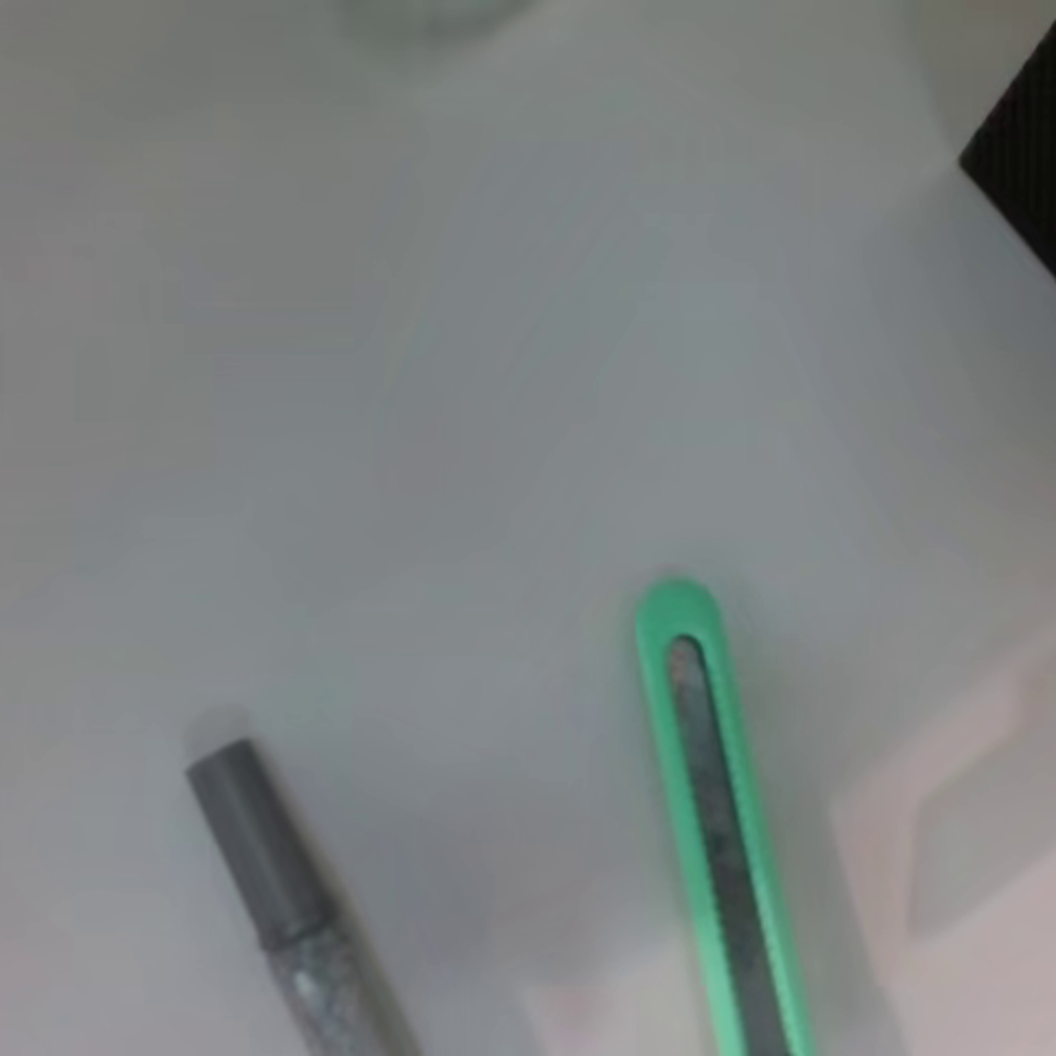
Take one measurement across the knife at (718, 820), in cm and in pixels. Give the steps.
Actual span: about 1.5 cm
Edges: (675, 829), (763, 812)
Apparent span = sqrt((763 - 675)^2 + (829 - 812)^2) = 90 px
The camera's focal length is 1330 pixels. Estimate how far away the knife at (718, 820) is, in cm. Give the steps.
Distance = focal length * actual span / apparent span = 1330 * 1.5 / 90 = 22.2 cm
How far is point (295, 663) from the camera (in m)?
0.230
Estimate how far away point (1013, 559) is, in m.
0.232
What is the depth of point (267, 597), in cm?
23.2
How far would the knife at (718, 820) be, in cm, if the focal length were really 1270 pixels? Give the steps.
Distance = focal length * actual span / apparent span = 1270 * 1.5 / 90 = 21.2 cm
